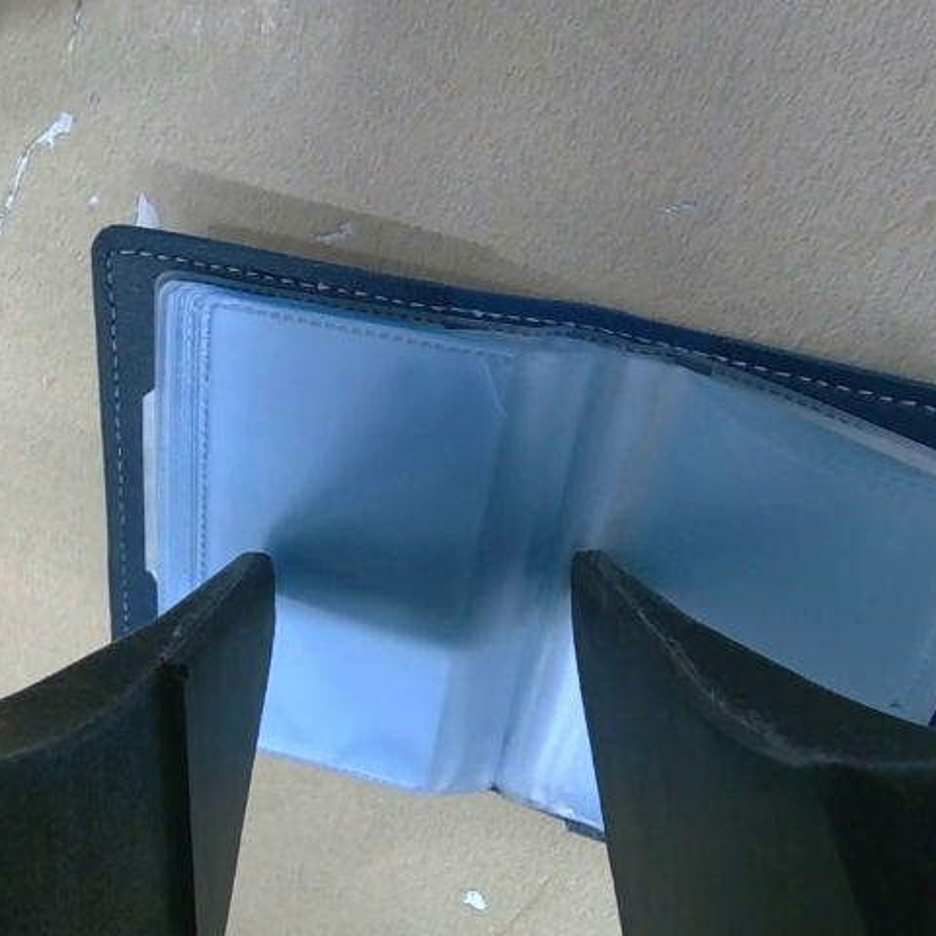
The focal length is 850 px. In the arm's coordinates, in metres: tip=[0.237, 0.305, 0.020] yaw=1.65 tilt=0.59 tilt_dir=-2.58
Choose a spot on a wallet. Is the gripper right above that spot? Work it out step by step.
Wallet: pixel (410, 433)
Going straight down, the gripper lands at: (420, 568)
Offset right in the image ≈ -0.001 m
Offset up in the image ≈ 0.025 m
Image right, in the arm's axes = (cos(yaw), sin(yaw)) = (cos(1.65), sin(1.65)) = (-0.079, 0.997)
Image up, in the arm's axes = (-sin(yaw), cos(yaw)) = (-0.997, -0.079)
Move = offset right × image right + offset up × image up = -0.001 × (-0.079, 0.997) + 0.025 × (-0.997, -0.079) = (-0.025, -0.003) m
New position = tip + move = (0.237, 0.305) + (-0.025, -0.003) = (0.212, 0.302) m
Distance to move = √((-0.025)² + (-0.003)²) = 0.025 m
Lined up (within 0.02 m)? 0.025 ≥ 0.02, so no
